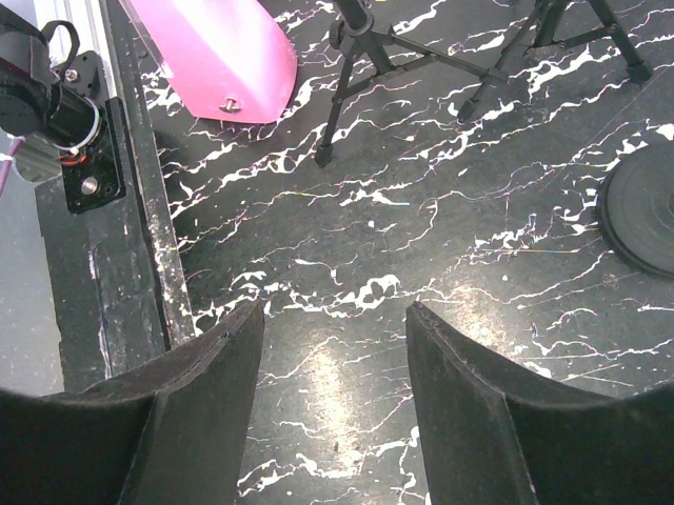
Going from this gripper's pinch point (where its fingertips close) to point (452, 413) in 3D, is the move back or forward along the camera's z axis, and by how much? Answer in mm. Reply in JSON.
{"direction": "back", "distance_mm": 60}

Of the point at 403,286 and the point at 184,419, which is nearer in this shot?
the point at 184,419

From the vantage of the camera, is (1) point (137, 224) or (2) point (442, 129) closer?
(2) point (442, 129)

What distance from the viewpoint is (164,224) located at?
0.440 m

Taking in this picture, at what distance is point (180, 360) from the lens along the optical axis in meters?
0.091

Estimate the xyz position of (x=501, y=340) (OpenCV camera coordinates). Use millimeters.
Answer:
(137, 70, 344)

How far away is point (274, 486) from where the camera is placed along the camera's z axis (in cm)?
36.1

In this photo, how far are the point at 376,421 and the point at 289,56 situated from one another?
35.8 cm

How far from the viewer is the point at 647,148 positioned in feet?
1.105

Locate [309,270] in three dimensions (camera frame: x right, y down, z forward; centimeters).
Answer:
(-2.7, 1.3, 39.1)

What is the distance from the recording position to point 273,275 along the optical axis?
0.397 m

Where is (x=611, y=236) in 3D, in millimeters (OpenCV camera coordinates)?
(222, -17, 332)

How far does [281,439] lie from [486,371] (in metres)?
0.325

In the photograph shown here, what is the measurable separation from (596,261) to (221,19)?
365mm

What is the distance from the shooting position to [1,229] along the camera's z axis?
47.9cm

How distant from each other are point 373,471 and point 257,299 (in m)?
0.184

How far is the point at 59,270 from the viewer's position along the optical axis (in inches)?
17.74

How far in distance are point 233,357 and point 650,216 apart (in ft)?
1.150

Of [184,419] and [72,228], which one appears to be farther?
[72,228]

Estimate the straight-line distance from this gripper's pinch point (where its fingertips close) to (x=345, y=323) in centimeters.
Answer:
22.9

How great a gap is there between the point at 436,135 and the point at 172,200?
10.98 inches

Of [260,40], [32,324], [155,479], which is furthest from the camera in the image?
[32,324]

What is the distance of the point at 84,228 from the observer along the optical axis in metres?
0.455

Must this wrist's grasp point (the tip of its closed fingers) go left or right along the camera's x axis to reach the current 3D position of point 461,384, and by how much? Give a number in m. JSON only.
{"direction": "right", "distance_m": 0.026}

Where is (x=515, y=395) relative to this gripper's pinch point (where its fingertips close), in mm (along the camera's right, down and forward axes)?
(31, 3, -82)

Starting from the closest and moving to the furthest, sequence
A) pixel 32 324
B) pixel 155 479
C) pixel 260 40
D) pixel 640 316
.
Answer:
pixel 155 479
pixel 640 316
pixel 260 40
pixel 32 324

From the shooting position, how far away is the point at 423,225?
0.375 metres
